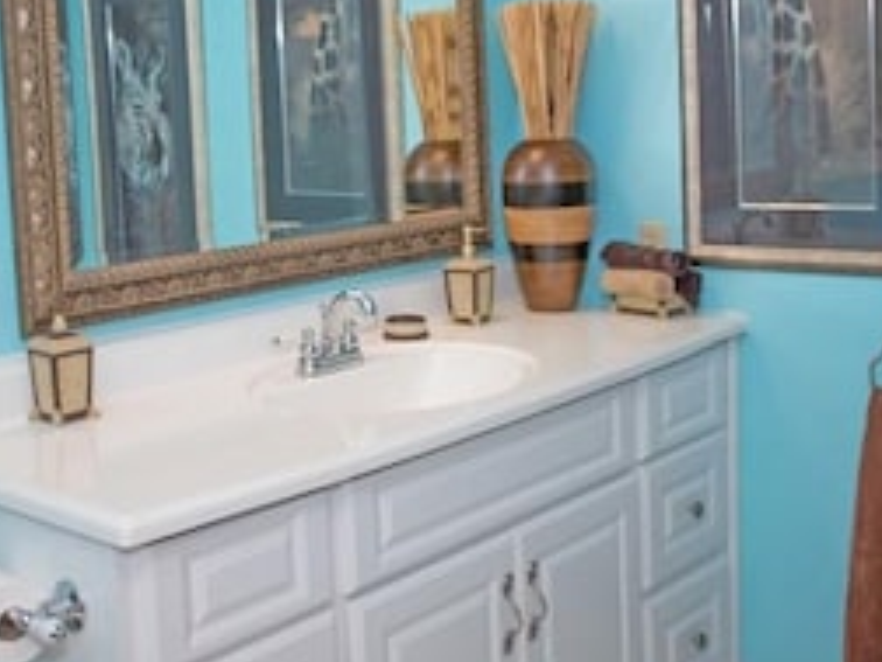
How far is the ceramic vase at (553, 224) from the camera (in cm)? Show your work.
Endpoints: (548, 137), (548, 312)
Real size: about 35.5 cm
Size in the image = 312 - 137 = 175 px
Focal length: about 1290 px
Distance = focal length * real size / size in the image = 1290 * 35.5 / 175 = 261.7 cm
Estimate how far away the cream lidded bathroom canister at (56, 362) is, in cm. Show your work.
Endpoints: (60, 313), (61, 424)
Real size: about 16.4 cm
Size in the image = sqrt((61 - 60)^2 + (424 - 313)^2) = 111 px
Distance = focal length * real size / size in the image = 1290 * 16.4 / 111 = 190.6 cm
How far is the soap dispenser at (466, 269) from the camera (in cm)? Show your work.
Endpoints: (469, 225), (469, 326)
Real size: about 20.0 cm
Size in the image = 326 - 225 = 101 px
Distance = focal length * real size / size in the image = 1290 * 20.0 / 101 = 255.4 cm
